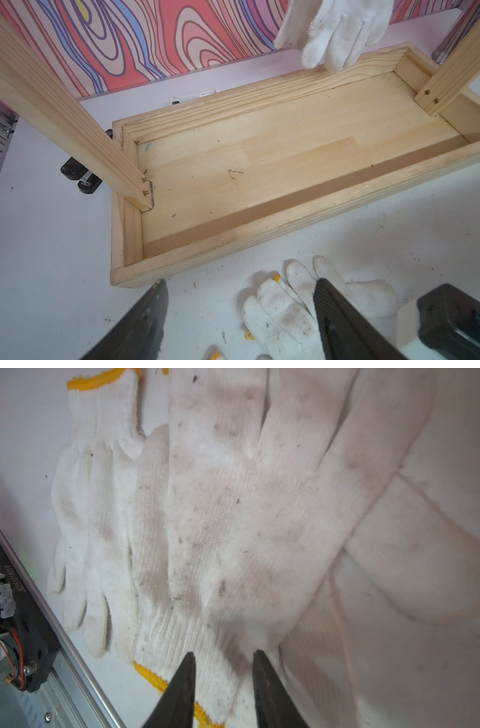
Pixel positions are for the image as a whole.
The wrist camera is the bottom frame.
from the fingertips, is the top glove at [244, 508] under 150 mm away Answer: Yes
